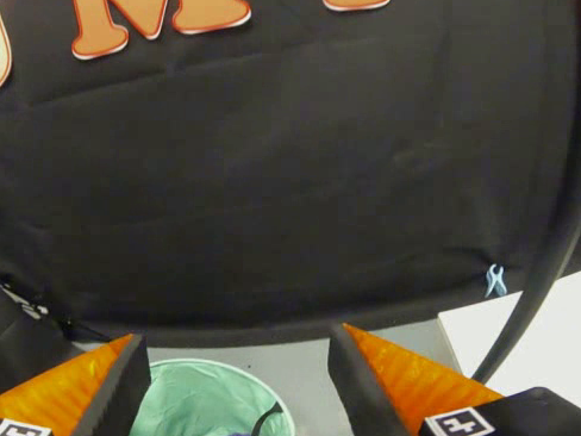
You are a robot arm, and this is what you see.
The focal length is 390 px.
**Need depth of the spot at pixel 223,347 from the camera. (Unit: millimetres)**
The spot at pixel 223,347 sits about 1464 millimetres away.

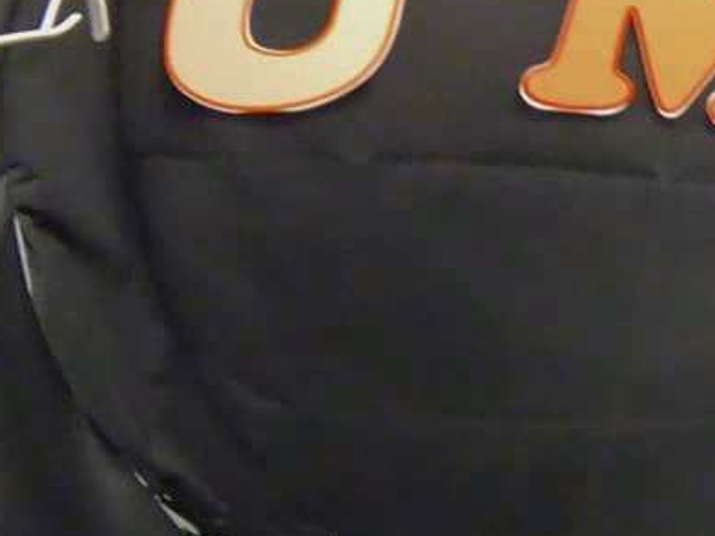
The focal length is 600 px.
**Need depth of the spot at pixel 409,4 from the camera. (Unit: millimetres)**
The spot at pixel 409,4 sits about 567 millimetres away.

